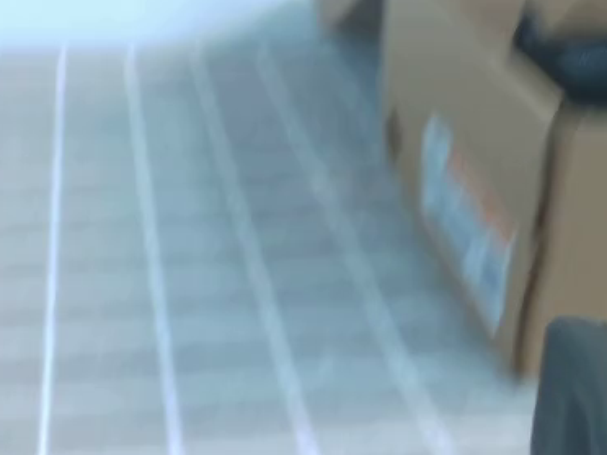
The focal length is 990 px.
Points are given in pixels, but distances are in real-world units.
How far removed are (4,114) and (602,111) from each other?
375 millimetres

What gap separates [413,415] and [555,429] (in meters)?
0.301

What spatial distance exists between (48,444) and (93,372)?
1.76 inches

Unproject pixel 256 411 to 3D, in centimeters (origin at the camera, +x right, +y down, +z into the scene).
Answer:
(-1.9, 7.4, 39.8)

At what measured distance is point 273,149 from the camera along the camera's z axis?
1.983 ft

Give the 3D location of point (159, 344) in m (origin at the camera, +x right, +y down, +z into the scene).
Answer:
(-0.064, 0.052, 0.435)

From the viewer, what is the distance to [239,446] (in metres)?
0.382

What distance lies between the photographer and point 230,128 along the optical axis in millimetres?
631

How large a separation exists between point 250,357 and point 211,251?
89 millimetres

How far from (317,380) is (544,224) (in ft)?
0.376

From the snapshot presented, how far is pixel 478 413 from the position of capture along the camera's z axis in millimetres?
401

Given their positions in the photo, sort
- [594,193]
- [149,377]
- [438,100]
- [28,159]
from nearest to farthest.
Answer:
[594,193] → [149,377] → [438,100] → [28,159]

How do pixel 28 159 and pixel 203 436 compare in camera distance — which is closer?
pixel 203 436

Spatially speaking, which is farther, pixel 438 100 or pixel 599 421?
pixel 438 100

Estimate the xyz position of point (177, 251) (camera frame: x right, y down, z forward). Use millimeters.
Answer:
(-64, 13, 502)

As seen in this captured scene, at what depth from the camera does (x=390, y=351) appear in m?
0.435

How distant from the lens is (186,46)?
2.450 feet

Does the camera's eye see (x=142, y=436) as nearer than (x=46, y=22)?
Yes

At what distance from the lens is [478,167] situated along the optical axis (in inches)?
16.63

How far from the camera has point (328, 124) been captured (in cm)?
63.7

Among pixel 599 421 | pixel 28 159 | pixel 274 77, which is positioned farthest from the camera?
pixel 274 77

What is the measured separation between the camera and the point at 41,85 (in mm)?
684

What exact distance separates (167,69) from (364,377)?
36.6cm
